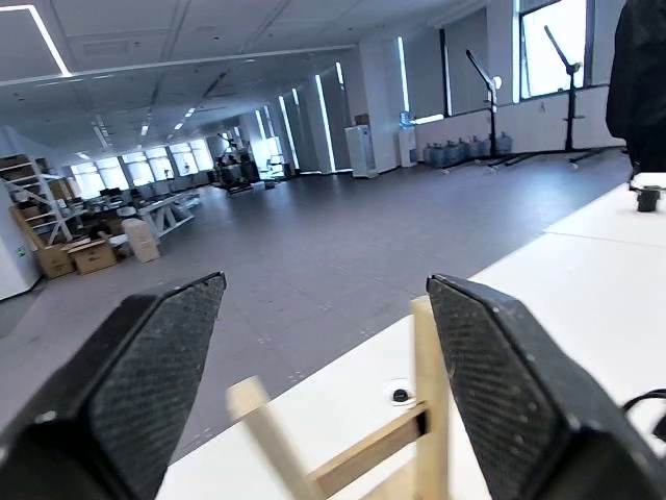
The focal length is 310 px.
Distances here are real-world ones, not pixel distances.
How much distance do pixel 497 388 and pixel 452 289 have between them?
0.027m

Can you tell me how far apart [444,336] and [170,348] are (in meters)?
0.071

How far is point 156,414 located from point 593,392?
0.079 m

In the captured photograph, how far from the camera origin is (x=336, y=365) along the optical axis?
53.4 centimetres

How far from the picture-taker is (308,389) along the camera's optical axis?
19.58 inches

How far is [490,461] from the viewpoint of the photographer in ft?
0.216

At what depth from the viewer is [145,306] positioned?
0.065 metres

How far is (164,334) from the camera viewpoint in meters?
0.068

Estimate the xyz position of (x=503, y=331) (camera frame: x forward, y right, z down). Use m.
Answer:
(0.062, 0.033, 0.013)

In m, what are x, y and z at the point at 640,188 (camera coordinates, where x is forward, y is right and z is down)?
(0.851, 0.836, -0.215)

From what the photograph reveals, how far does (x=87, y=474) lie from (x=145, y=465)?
0.038 feet

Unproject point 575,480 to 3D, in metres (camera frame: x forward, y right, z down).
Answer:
(0.046, 0.036, 0.032)

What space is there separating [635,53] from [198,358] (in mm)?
1428

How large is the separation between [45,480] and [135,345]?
0.022 meters

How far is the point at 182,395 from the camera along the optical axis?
74 mm

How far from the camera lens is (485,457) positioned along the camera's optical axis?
0.068 m

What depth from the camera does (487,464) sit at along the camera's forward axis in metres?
0.067

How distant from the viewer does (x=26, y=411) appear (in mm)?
46
